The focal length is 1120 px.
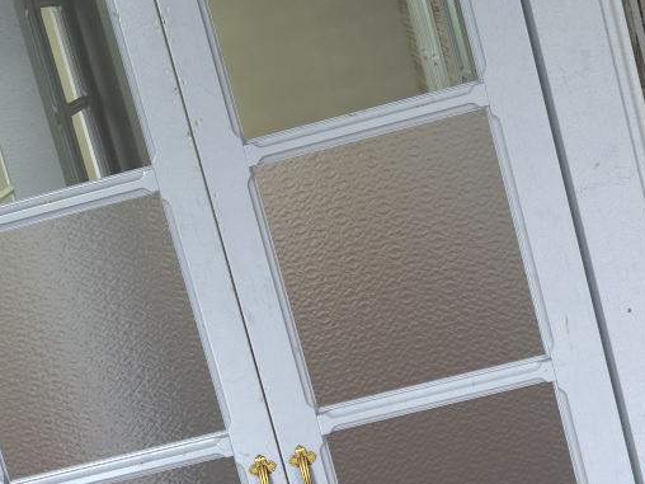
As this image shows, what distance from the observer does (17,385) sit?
175 centimetres

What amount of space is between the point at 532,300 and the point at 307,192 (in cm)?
38

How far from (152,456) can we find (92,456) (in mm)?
98

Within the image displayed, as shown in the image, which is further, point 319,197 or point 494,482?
point 494,482

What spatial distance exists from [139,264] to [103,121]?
227 millimetres

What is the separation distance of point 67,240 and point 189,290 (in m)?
0.20

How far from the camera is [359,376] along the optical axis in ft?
5.79

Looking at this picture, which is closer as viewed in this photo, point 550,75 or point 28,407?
point 550,75

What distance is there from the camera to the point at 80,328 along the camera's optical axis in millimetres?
1735

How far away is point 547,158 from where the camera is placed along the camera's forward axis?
1679mm

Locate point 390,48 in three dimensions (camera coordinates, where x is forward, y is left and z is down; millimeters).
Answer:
(1651, -100, -284)

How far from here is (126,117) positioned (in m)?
1.66

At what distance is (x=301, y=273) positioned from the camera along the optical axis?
5.66ft

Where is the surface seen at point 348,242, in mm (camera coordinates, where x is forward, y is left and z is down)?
(1716, -38, -1)

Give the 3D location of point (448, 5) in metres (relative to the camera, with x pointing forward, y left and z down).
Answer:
(1.64, -0.18, -0.34)

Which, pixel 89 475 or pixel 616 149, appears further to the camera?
pixel 89 475

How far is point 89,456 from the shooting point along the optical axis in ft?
5.85

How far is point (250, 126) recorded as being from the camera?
5.48 feet

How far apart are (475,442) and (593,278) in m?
0.31

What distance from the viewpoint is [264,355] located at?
5.69ft

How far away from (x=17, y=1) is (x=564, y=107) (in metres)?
0.82
